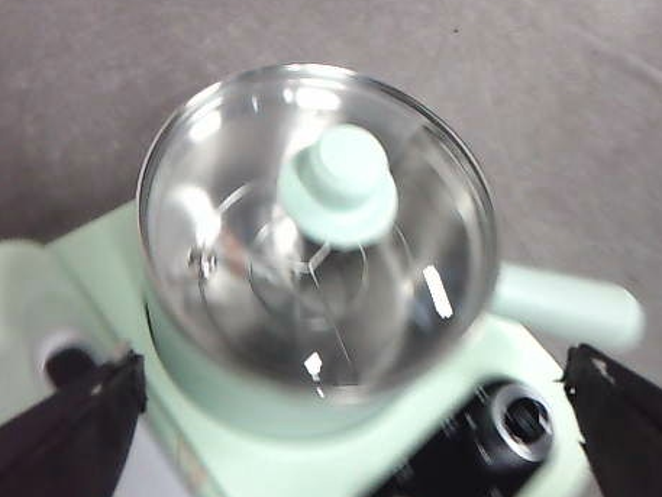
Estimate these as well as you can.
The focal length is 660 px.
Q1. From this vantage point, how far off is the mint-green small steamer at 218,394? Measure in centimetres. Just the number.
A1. 27.9

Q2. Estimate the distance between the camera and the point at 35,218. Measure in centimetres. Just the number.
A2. 40.9

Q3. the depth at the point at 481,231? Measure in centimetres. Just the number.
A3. 29.5

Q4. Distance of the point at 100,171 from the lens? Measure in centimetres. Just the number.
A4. 43.2

